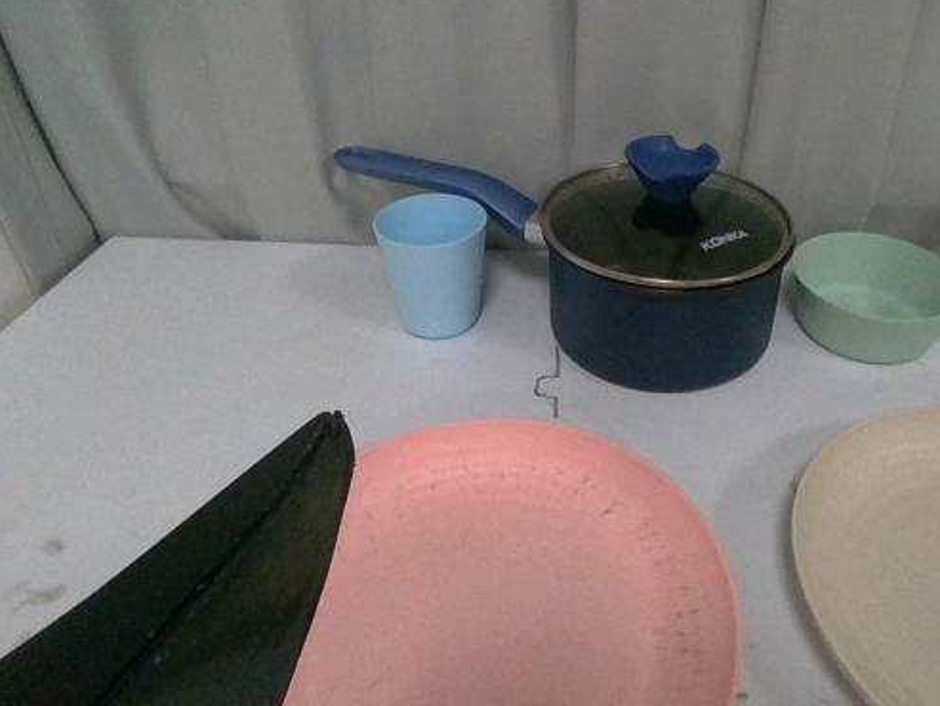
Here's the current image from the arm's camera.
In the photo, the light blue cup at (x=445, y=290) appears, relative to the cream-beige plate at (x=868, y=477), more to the left.
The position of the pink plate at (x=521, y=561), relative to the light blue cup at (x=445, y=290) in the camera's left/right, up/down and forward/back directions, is 6 centimetres right, 13 centimetres down and 14 centimetres back.
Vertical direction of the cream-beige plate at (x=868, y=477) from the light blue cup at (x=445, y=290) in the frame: down
